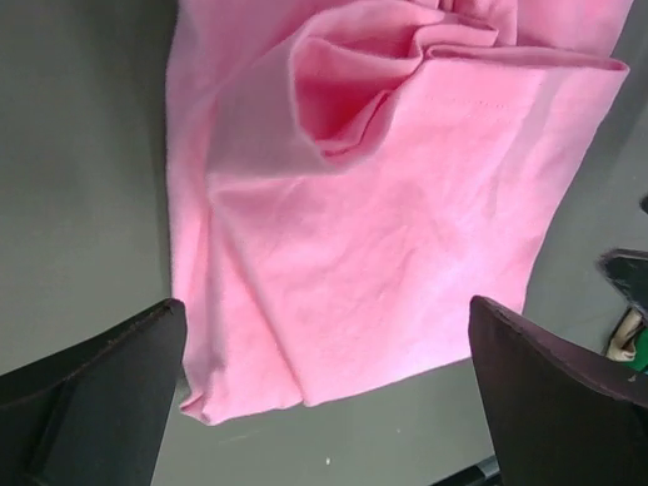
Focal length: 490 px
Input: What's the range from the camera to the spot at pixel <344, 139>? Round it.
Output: 6 inches
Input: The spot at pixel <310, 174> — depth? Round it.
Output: 6 inches
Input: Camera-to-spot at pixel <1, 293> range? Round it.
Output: 7 inches
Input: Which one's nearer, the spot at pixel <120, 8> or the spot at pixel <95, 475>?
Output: The spot at pixel <95, 475>
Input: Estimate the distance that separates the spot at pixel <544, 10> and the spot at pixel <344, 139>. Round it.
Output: 4 inches
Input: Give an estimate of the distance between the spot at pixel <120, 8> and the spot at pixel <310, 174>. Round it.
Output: 3 inches
